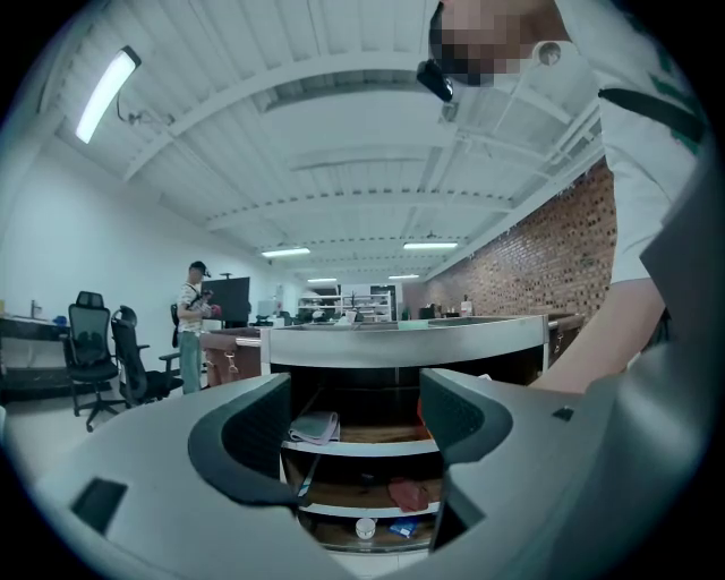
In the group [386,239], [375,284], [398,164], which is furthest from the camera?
[375,284]

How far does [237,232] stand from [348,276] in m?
3.318

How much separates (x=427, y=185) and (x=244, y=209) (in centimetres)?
316.7

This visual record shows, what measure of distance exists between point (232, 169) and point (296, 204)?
1120 millimetres

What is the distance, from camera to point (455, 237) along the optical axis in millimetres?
4119

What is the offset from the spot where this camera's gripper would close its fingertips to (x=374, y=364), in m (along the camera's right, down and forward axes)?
(0.021, 0.111, 0.236)

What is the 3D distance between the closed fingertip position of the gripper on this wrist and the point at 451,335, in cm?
30.2

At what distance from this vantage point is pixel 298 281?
18.252ft

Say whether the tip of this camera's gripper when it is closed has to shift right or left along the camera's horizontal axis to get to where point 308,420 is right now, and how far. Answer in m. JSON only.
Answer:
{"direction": "left", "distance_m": 0.160}

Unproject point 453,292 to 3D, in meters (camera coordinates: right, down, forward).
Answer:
(2.869, 0.159, 4.894)

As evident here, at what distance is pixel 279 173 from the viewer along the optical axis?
6.320 feet

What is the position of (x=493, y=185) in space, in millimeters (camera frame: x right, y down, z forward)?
(2139, -1661, 2097)

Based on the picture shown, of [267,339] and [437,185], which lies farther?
[437,185]

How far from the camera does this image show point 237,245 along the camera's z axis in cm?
370.4

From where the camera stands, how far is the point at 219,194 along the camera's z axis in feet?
6.697

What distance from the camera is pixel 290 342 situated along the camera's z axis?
372 mm

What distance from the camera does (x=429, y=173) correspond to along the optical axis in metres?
2.052

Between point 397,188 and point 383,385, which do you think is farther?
point 397,188

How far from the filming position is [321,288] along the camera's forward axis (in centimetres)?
553.0

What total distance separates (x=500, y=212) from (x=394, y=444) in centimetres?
403.7

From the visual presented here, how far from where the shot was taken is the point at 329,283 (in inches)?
211.99

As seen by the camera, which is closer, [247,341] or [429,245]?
[247,341]

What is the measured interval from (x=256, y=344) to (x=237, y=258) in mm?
4469

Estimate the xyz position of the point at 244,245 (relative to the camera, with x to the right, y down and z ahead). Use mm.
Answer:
(-3096, -1128, 3938)

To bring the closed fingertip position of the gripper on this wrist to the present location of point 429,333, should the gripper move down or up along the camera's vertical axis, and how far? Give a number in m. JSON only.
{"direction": "down", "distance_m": 0.046}

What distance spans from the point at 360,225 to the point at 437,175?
1.931 meters

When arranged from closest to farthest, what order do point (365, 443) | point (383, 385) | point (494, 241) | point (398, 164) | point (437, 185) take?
1. point (365, 443)
2. point (383, 385)
3. point (398, 164)
4. point (437, 185)
5. point (494, 241)
